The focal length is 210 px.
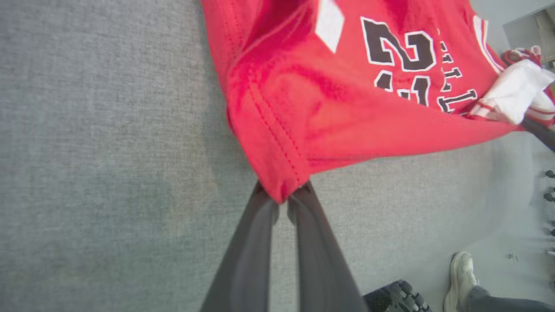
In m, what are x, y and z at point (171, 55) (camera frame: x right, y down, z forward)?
(-0.055, -0.049, 0.108)

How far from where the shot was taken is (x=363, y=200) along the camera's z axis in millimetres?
169

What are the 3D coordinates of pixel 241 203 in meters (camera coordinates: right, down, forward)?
(-0.021, 0.031, 0.124)

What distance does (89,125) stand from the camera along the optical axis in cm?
9.2

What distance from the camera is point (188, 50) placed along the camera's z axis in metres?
0.11

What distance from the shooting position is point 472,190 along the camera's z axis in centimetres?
26.9

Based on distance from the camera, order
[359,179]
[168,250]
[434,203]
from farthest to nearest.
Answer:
1. [434,203]
2. [359,179]
3. [168,250]

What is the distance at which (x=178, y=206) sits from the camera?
0.357ft

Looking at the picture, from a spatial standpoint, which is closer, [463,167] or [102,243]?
[102,243]

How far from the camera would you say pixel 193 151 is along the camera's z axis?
11.2 centimetres

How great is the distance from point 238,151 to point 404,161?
0.16 metres

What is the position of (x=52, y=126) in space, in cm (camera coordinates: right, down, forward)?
(-9.6, -1.0, 8.6)

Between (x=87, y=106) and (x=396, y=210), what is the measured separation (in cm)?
22.7

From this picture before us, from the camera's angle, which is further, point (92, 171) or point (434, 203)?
point (434, 203)

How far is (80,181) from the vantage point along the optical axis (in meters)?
0.09

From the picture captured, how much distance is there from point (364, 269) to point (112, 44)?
0.729 ft

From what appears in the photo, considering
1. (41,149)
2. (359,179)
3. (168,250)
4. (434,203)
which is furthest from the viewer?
(434,203)

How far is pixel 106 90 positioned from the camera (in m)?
0.10

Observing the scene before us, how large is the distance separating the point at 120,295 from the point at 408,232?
22.3 cm

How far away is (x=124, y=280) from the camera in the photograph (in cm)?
9.9

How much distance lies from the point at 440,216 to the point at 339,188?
0.16m

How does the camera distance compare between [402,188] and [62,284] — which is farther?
[402,188]

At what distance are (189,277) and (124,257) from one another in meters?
0.03
